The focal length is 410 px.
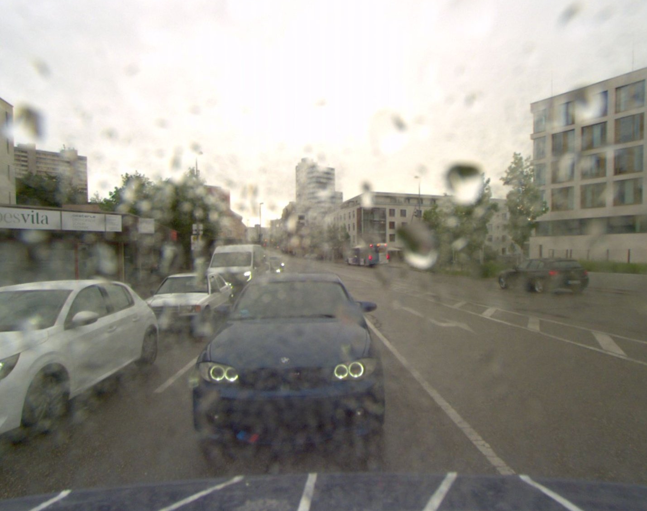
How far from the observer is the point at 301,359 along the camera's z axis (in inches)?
140

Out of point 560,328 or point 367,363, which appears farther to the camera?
point 560,328

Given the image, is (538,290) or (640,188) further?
(640,188)

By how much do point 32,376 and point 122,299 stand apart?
95.3 inches

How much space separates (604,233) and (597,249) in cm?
184

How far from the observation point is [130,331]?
5854 mm

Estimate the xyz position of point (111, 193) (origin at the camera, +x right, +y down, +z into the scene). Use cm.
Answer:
(-2197, -633, 4215)

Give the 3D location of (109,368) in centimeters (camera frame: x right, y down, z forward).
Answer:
(-274, 145, 515)

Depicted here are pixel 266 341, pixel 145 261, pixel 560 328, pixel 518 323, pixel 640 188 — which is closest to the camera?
pixel 266 341

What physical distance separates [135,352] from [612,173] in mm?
52574

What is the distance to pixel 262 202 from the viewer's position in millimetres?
64997

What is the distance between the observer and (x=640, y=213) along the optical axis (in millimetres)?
43403

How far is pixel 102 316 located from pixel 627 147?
5320cm

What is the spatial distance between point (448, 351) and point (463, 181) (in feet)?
81.6

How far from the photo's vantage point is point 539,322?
10300 mm

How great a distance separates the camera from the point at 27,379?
12.1 ft

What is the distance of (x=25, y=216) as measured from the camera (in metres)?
16.5

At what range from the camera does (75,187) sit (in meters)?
73.4

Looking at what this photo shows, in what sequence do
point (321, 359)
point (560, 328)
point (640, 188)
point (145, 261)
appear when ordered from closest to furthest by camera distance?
point (321, 359) → point (560, 328) → point (145, 261) → point (640, 188)

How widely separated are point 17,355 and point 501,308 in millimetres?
12728

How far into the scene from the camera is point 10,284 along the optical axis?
56.1 ft

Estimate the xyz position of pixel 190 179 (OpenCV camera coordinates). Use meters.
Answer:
(-14.72, -8.39, 45.48)

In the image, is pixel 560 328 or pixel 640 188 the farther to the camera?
pixel 640 188
